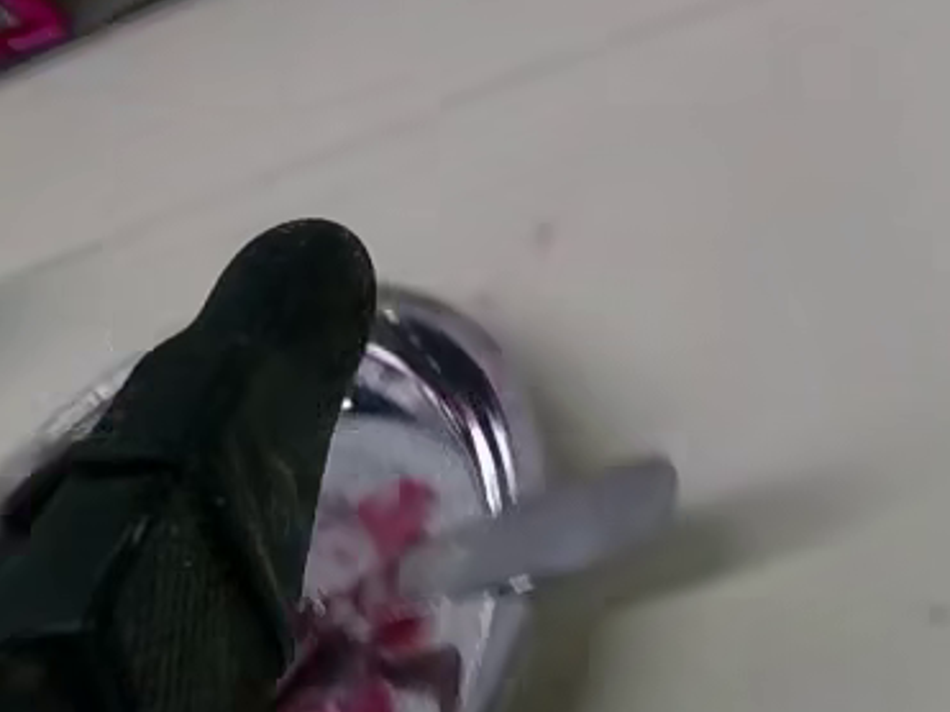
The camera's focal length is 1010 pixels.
Could you tell me how long the spoon handle seen at (551, 526) is in the real world? Give it in cm. Digits only.
Answer:
4.5
Tell me the width of the spoon handle seen at (551, 526) in the real world. Give it in cm. Digits only.
Answer:
1.3
What's the z-distance of the spoon handle seen at (551, 526) from the camera? Give it in cm. Digits only.
Answer:
15.8
